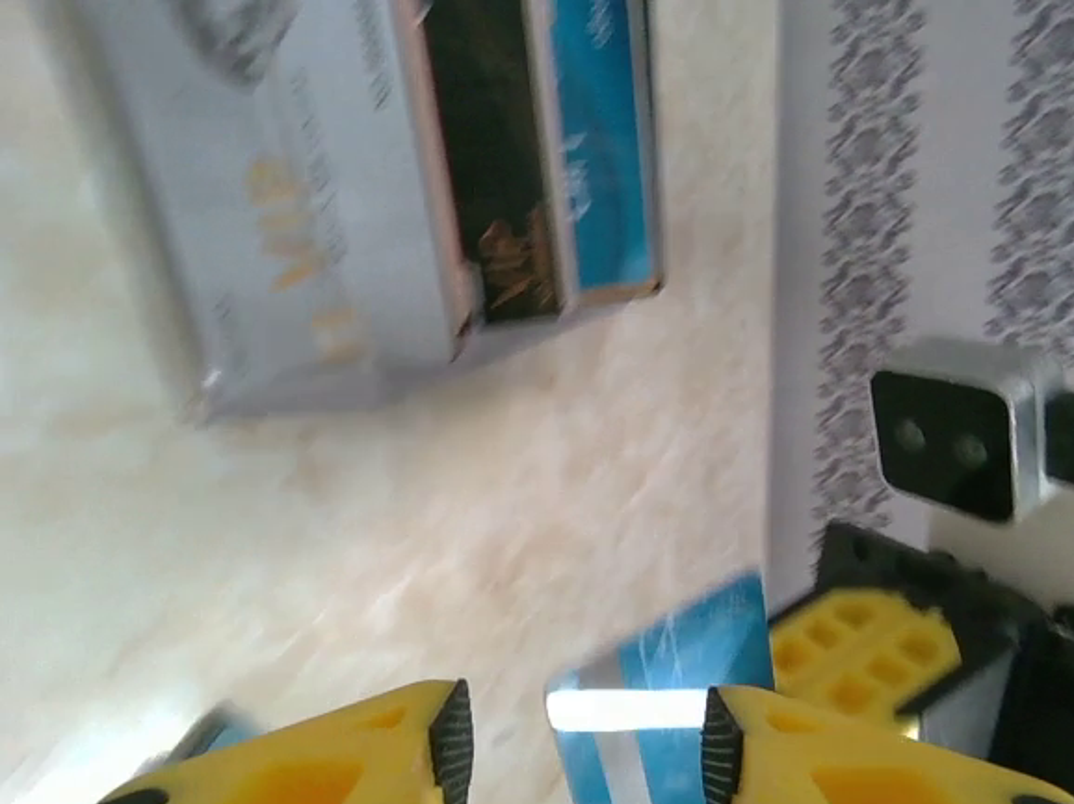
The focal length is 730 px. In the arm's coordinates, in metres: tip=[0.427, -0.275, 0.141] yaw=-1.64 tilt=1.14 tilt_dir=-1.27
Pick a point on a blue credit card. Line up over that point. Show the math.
Blue credit card: pixel (625, 713)
Where the gripper would land: (48, 584)
Error right in the picture ≈ 0.048 m
Error up in the picture ≈ -0.024 m
Picture right, in the arm's axes = (cos(yaw), sin(yaw)) = (cos(-1.64), sin(-1.64)) = (-0.069, -0.998)
Picture up, in the arm's axes = (-sin(yaw), cos(yaw)) = (0.998, -0.069)
Move = error right * picture right + error up * picture up = 0.048 * (-0.069, -0.998) + (-0.024) * (0.998, -0.069) = (-0.027, -0.046) m
Goal = tip + move = (0.427, -0.275) + (-0.027, -0.046) = (0.400, -0.321) m
Distance to move = sqrt((-0.027)^2 + (-0.046)^2) = 0.053 m
Already lined up (within 0.02 m)? 0.053 >= 0.02, so no
